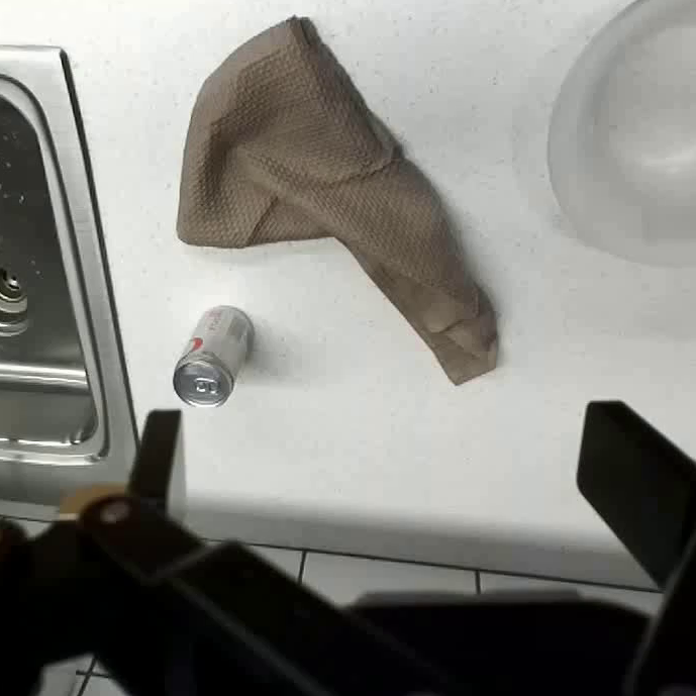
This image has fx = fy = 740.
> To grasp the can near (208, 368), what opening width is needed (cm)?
Roughly 5.5 centimeters
